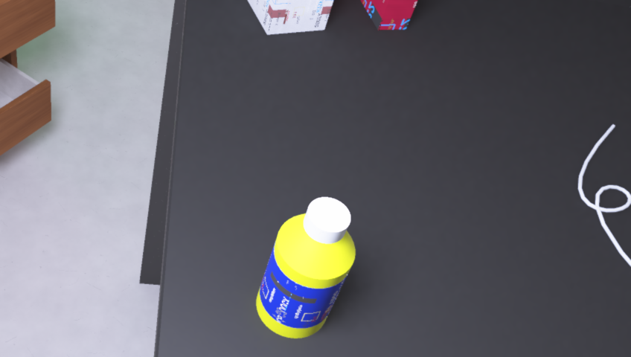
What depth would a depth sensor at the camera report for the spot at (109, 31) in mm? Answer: Looks like 2003 mm.
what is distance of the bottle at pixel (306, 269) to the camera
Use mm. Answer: 518 mm or so.
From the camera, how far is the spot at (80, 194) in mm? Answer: Around 1633 mm.
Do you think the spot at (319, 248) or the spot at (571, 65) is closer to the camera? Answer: The spot at (319, 248) is the nearer one.
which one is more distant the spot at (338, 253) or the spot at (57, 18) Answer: My answer is the spot at (57, 18).
